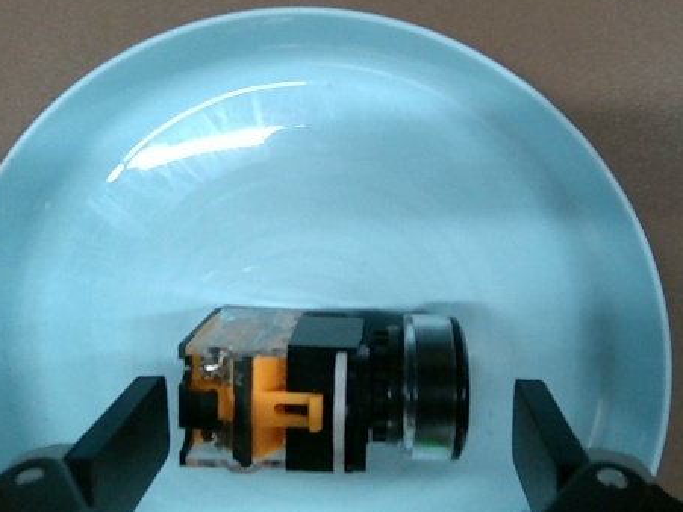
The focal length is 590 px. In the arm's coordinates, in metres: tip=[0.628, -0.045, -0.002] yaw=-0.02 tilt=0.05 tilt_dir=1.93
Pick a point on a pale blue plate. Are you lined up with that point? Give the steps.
Pale blue plate: at (270, 156)
Spot straight below the gripper: (340, 411)
Offset right in the picture ≈ -0.016 m
Offset up in the picture ≈ 0.072 m
Picture right, in the arm's axes = (cos(yaw), sin(yaw)) = (cos(-0.02), sin(-0.02)) = (1.000, -0.020)
Picture up, in the arm's axes = (-sin(yaw), cos(yaw)) = (0.020, 1.000)
Move = offset right · picture right + offset up · picture up = -0.016 · (1.000, -0.020) + 0.072 · (0.020, 1.000) = (-0.015, 0.072) m
Target = tip + move = (0.628, -0.045) + (-0.015, 0.072) = (0.613, 0.027) m
Length of the move = √((-0.015)² + 0.072²) = 0.074 m
Lined up (within 0.02 m)? 0.074 ≥ 0.02, so no
